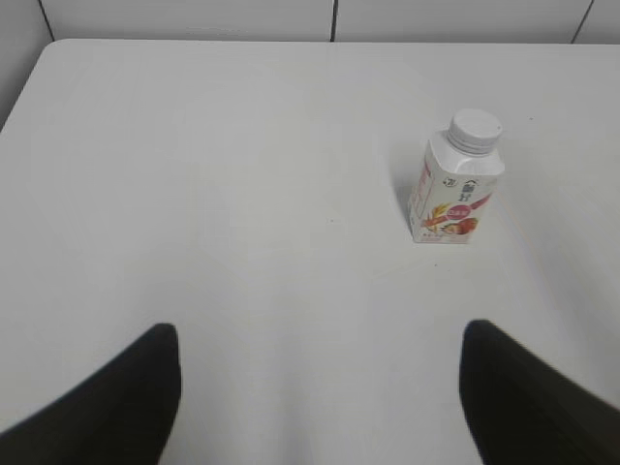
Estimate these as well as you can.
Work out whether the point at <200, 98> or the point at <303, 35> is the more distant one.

the point at <303, 35>

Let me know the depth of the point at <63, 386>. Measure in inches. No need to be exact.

13 in

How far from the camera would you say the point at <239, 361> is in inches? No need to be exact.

14 in

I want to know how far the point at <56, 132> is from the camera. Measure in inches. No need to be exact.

20 in

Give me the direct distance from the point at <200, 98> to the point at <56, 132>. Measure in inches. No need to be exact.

6 in

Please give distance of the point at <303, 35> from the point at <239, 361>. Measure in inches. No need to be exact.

20 in

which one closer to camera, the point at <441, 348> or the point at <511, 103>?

the point at <441, 348>

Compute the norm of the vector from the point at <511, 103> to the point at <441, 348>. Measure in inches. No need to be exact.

22 in

